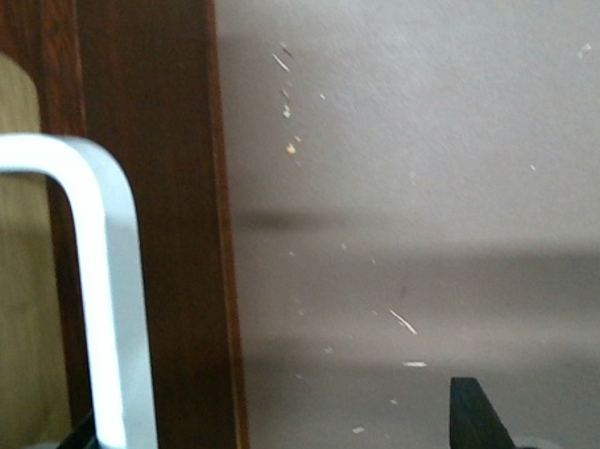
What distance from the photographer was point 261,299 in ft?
0.90

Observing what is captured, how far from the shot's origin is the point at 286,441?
0.28m

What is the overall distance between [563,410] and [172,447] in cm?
17.7

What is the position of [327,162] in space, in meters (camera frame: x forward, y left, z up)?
(0.254, -0.014, 0.031)

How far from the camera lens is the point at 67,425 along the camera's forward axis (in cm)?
14.4

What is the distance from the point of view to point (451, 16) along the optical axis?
0.23 m

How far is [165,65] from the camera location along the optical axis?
217mm

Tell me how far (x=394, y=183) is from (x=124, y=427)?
6.49 inches

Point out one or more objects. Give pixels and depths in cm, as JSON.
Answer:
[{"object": "handle", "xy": [106, 303], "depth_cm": 11.8}]

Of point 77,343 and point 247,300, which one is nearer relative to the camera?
point 77,343

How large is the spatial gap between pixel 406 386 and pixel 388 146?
121mm

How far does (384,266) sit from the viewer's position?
0.830 feet

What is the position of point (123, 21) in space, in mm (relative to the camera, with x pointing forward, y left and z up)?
(189, 65, 75)

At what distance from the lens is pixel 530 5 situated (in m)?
0.22

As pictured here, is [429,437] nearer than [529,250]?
No

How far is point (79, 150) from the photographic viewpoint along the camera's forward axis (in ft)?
0.39

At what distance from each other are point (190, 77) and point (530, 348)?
204mm

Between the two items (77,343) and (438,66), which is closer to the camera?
(77,343)
